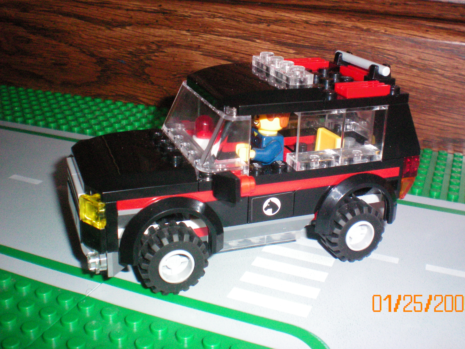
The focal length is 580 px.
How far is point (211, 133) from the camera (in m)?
0.182
